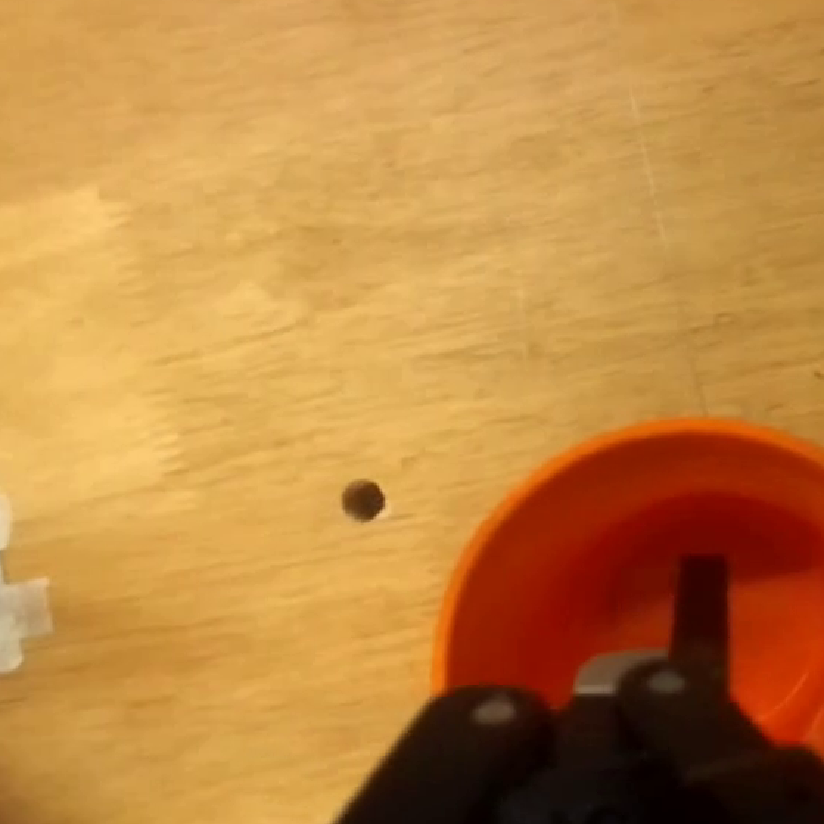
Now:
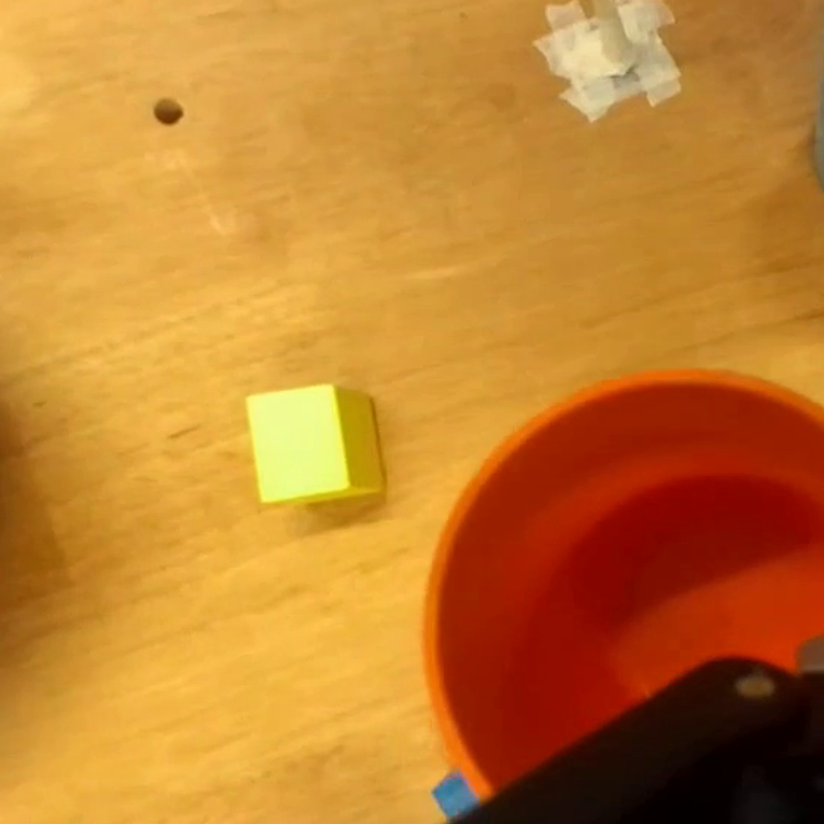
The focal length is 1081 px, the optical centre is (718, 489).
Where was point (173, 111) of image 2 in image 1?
[370, 500]
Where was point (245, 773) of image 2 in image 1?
out of view
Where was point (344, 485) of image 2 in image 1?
out of view
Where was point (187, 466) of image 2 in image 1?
out of view
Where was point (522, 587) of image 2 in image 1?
out of view
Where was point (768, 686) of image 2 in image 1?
on the gripper
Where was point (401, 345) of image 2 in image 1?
out of view
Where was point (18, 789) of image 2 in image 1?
out of view
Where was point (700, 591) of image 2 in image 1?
out of view
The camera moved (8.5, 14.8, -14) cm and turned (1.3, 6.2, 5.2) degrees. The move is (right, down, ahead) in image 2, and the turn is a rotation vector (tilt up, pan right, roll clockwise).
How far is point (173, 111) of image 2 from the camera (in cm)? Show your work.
Same point in image 1: (370, 500)
Lens distortion: small
With the camera's turn undone = (370, 500) rotated by (-1.3, -6.2, -5.2) degrees = (239, 564)
Disparity in y = 564 - 111 = 453 px
Pixels from centre = 564 - 489 = 75 px
Depth = (focal length * move down - pixels from centre * move ahead) / disparity = (1081 * 14.8 - 75 * (-14)) / 453 = (15998.8 - (-1050)) / 453 = 17048.8 / 453 = 37.6 cm
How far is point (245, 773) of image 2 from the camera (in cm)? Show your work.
Same point in image 1: out of view, so can't triangulate
Estimated depth: about 36.5 cm
